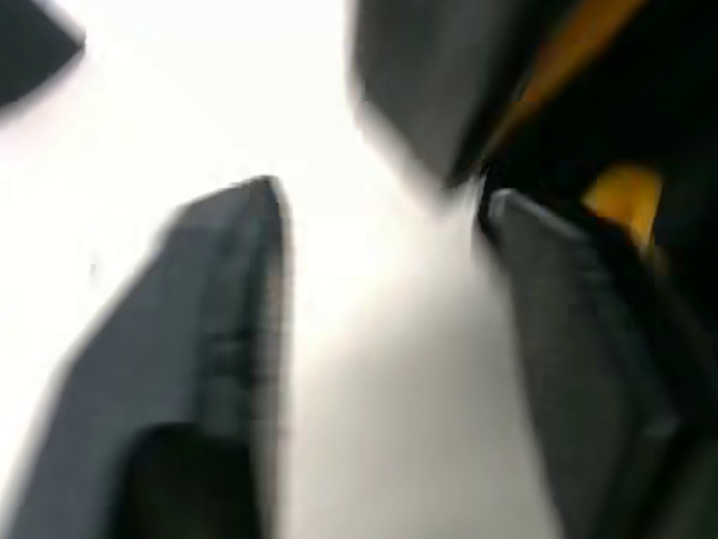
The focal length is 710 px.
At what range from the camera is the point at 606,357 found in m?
0.065

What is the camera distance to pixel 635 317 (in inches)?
2.60

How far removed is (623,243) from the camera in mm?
78

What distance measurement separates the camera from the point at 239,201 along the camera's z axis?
82mm

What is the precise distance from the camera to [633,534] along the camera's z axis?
0.224 ft

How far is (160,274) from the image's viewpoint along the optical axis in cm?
7.0

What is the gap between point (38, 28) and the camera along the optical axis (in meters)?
0.395

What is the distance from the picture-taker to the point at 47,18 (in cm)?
39.8
